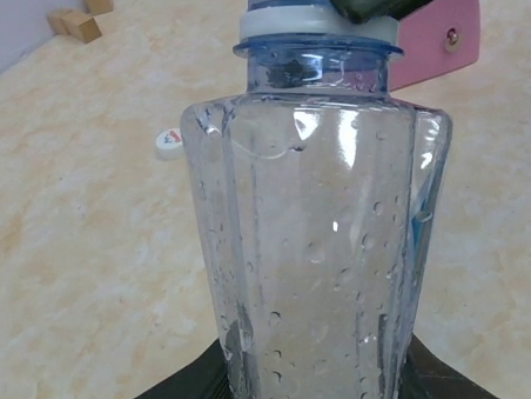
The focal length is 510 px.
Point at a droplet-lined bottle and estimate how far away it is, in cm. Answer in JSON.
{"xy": [317, 155], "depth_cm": 8.2}
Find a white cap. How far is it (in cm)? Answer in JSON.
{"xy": [168, 144], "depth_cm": 46.8}
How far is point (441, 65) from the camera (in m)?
0.479
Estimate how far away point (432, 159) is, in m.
0.091
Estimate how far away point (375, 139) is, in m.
0.083
